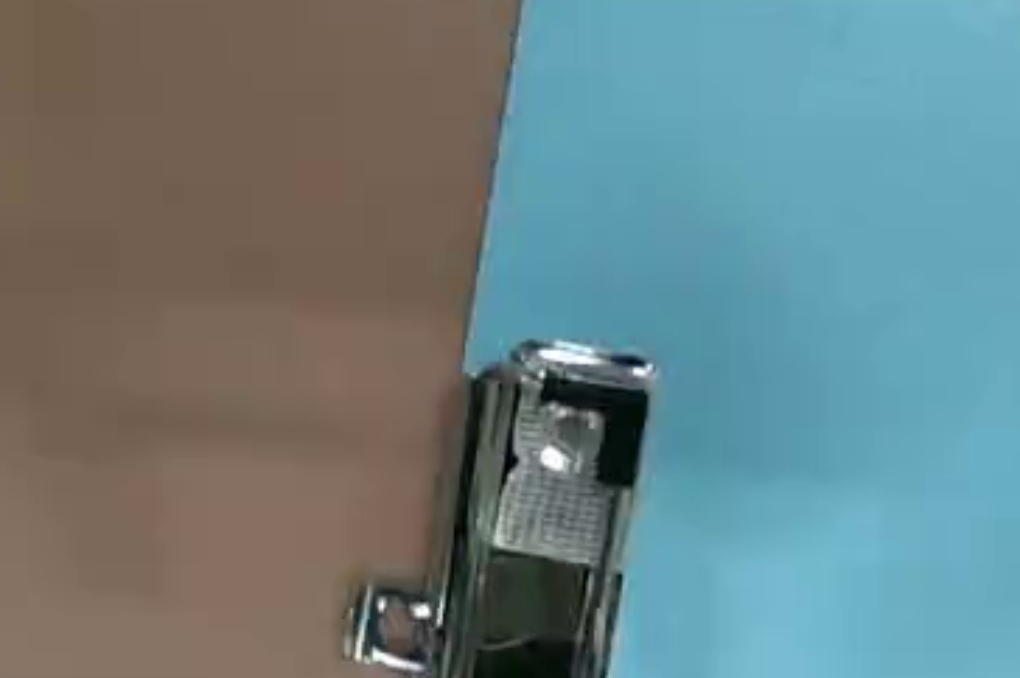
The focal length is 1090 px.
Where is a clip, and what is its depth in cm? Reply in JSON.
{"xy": [525, 651], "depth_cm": 16.4}
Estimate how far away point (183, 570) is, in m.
0.17
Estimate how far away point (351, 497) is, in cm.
17.0
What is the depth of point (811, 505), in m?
0.16
